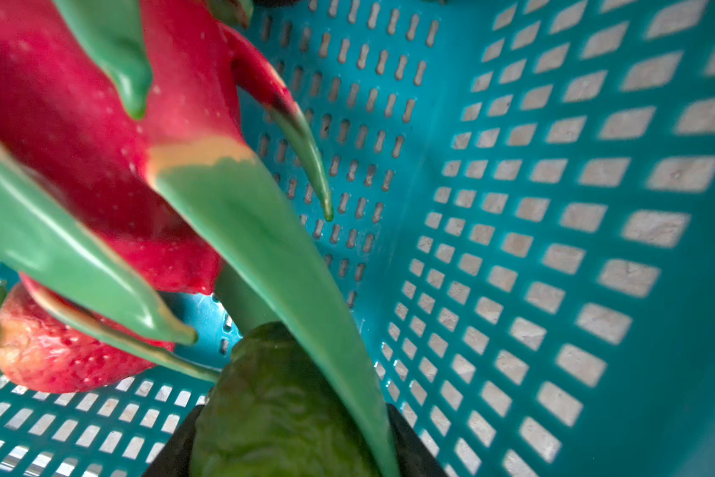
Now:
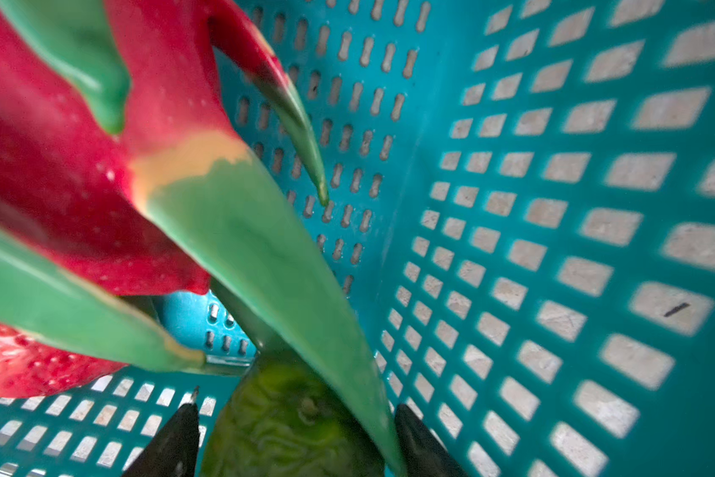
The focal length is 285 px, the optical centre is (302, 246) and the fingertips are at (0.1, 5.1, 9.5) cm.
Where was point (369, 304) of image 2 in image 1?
[371, 316]
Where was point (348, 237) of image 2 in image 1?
[353, 257]
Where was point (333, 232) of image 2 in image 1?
[340, 252]
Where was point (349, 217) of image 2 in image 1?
[353, 239]
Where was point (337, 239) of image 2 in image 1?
[343, 258]
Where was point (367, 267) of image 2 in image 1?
[370, 283]
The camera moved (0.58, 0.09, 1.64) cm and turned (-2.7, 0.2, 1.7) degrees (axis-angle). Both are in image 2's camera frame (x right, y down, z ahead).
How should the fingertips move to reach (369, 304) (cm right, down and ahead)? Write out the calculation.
Match in image 1: (371, 316)
Lens distortion: small
Without the rotation = (371, 316) rotated by (2.7, -0.2, -1.7) degrees = (371, 300)
Disparity in y = 300 − 304 = -4 px, too small to triangulate
Estimated depth ≈ 16.4 cm
Right of the camera ≈ 3.8 cm
Down from the camera ≈ 3.1 cm
From the fingertips = (right, down, depth) − fingertips = (3.8, 3.1, 16.4) − (0.1, 5.1, 9.5) = (3.7, -2.0, 6.9) cm
Between the fingers? no
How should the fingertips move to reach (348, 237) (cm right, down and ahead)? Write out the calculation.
Match in image 1: (353, 257)
Lens distortion: small
Without the rotation = (353, 257) rotated by (2.7, -0.2, -1.7) degrees = (352, 242)
Disparity in y = 242 − 237 = 5 px, too small to triangulate
Estimated depth ≈ 15.3 cm
Right of the camera = (x − centre x) × depth / focal length = (348 − 302) × 15.3 / 285 = 2.5 cm
Down from the camera = (y − centre y) × depth / focal length = (237 − 246) × 15.3 / 285 = -0.5 cm
From the fingertips = (right, down, depth) − fingertips = (2.5, -0.5, 15.3) − (0.1, 5.1, 9.5) = (2.4, -5.6, 5.8) cm
Between the fingers? no
